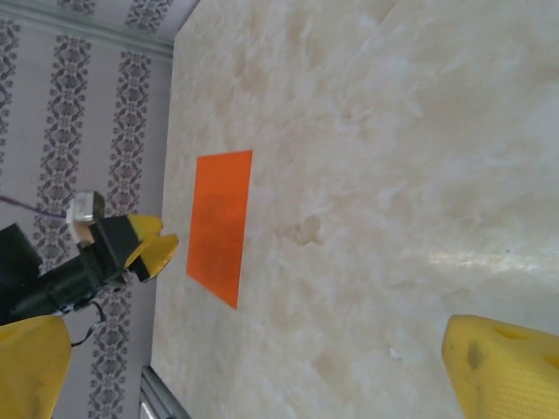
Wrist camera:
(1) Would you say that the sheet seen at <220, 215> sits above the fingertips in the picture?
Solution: Yes
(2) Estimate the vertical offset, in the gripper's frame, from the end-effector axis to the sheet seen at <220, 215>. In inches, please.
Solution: Down 7.5 in
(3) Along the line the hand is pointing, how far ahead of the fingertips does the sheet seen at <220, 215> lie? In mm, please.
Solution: 395 mm
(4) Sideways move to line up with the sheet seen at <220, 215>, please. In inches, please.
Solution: Left 1.8 in
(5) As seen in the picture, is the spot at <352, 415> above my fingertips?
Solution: No
